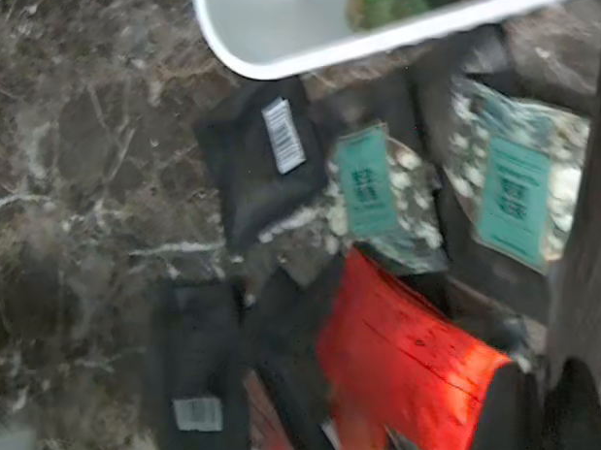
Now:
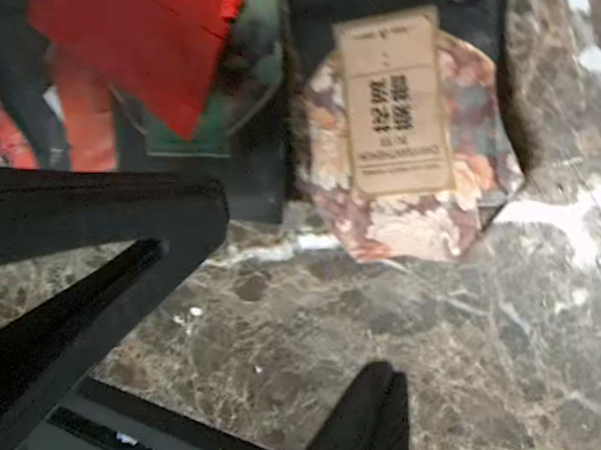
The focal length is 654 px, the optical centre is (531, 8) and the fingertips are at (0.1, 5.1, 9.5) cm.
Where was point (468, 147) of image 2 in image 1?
out of view
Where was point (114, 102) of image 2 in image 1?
[389, 443]
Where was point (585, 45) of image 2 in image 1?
out of view
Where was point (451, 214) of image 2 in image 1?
out of view
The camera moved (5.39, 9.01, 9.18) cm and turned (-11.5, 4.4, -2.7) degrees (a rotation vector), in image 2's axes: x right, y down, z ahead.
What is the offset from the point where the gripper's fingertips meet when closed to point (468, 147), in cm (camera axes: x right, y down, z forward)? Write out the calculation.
In image 1: out of view, so can't triangulate
Estimated depth ≈ 18.4 cm
Right of the camera ≈ -1.8 cm
Down from the camera ≈ 3.6 cm
Offset = (right, down, depth) - fingertips = (-1.8, 3.6, 18.4) - (0.1, 5.1, 9.5) = (-1.9, -1.5, 8.9) cm
Would closing now pinch that exact spot? no
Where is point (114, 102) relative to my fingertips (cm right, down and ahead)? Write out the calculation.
In image 1: (389, 443)
Lens distortion: small
Without the rotation = (389, 443) rotated by (11.5, -4.4, 2.7) degrees = (337, 273)
Shift in x = 337 - 114 = 223 px
Pixels from centre = 337 - 531 = -194 px
Depth = (focal length × move right - pixels from centre × move ahead) / shift = (654 × 5.39 - (-194) × 9.18) / 223 = (3525.06 - (-1780.92)) / 223 = 5305.98 / 223 = 23.8 cm
Right of the camera ≈ -15.2 cm
Down from the camera ≈ 3.2 cm
Offset = (right, down, depth) - fingertips = (-15.2, 3.2, 23.8) - (0.1, 5.1, 9.5) = (-15.3, -1.9, 14.3) cm
Would closing now pinch that exact spot? no
